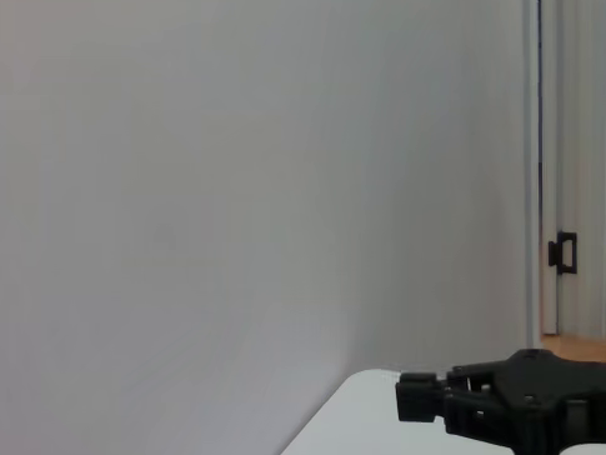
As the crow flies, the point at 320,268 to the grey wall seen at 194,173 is 21 centimetres.
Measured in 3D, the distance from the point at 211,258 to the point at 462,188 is 60 centimetres.
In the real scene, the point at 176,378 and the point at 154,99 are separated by 18 centimetres, point to point.
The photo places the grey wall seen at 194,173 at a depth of 50 centimetres.
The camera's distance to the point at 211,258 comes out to 53 centimetres.
